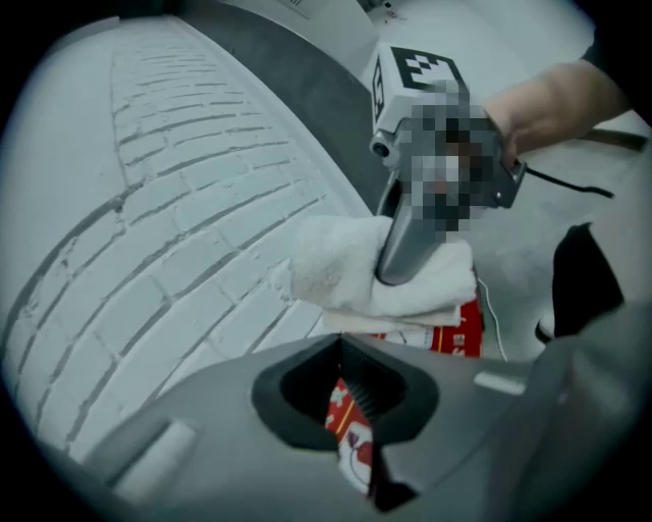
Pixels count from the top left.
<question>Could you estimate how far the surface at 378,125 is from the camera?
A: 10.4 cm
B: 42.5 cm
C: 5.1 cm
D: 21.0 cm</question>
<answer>A</answer>
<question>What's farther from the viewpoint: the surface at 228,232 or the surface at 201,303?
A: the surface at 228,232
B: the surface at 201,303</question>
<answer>A</answer>
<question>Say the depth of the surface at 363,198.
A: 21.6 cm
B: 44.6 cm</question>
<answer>B</answer>
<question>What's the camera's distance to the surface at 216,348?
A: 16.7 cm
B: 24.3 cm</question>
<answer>A</answer>
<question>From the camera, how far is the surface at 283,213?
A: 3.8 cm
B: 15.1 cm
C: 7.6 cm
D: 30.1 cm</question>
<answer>D</answer>
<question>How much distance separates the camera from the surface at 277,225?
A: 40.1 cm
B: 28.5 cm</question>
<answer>B</answer>
